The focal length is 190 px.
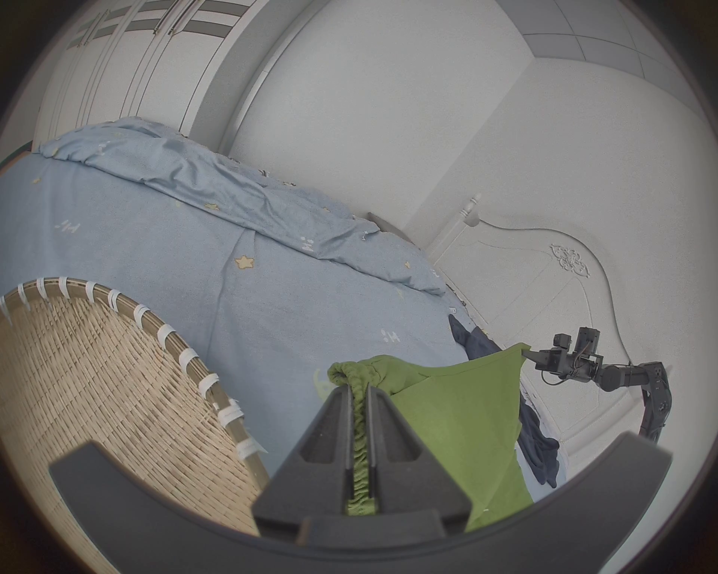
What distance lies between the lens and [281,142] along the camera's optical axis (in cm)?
105.1

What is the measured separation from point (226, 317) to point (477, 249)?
1.213 m

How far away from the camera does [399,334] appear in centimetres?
40.9

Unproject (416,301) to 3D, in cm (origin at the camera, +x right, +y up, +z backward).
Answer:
(18.5, -4.5, -61.3)

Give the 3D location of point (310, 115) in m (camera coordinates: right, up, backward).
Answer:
(-0.313, 1.120, -0.987)

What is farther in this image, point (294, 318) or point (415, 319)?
point (415, 319)

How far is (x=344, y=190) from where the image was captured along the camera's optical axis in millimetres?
1388

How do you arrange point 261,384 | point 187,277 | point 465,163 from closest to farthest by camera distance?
point 261,384
point 187,277
point 465,163

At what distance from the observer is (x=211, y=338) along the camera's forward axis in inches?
6.98

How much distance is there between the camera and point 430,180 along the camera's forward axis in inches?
59.14

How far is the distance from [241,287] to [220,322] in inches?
2.74

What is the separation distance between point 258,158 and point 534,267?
173.2cm

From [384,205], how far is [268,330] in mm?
1558

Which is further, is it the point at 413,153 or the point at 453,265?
the point at 413,153

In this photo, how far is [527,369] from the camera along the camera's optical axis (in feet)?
2.138

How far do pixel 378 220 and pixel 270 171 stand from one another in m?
0.849

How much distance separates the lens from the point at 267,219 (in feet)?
1.312

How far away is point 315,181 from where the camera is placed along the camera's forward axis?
1.283m

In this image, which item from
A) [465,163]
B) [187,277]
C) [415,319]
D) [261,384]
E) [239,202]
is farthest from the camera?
[465,163]

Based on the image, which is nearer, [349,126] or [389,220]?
[349,126]

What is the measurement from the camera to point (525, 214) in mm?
818

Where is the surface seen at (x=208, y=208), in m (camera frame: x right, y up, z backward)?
(-0.312, 0.164, -0.326)

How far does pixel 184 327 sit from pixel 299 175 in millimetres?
1370
